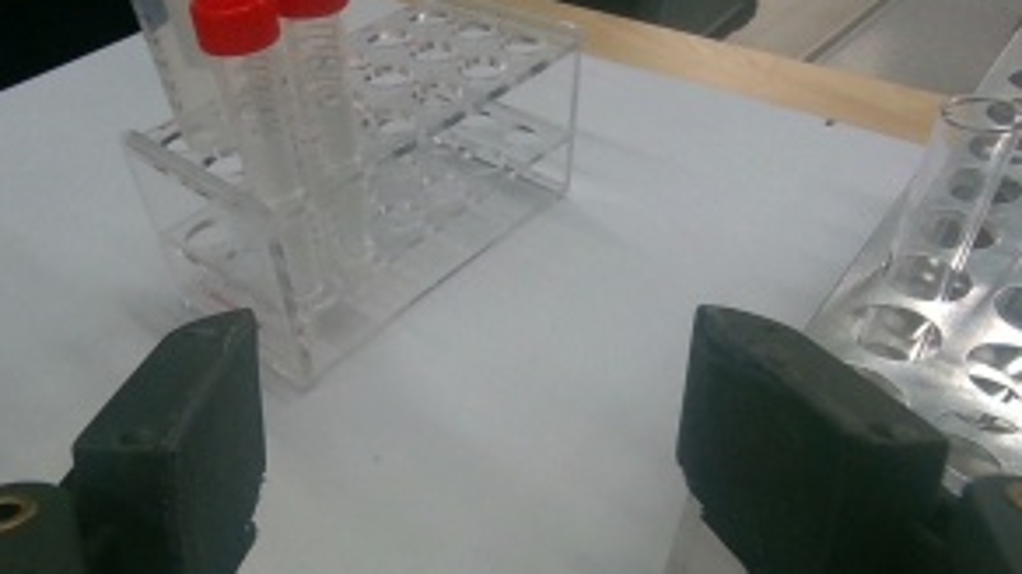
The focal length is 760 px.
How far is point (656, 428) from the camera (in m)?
0.244
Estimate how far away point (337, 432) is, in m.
0.253
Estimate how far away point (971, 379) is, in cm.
15.4
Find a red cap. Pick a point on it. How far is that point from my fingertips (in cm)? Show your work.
Where the fingertips would meet: at (479, 429), depth ≈ 11.2 cm
Red cap: at (236, 26), depth ≈ 18.4 cm
Forward = object depth - fingertip depth = 18.4 - 11.2 = 7.2 cm
Right of the fingertips ≈ -5.3 cm
Down from the fingertips ≈ -9.3 cm
Straight-line distance = √(forward² + right² + down²) = √(7.2² + (-5.3)² + (-9.3)²) = 12.9 cm
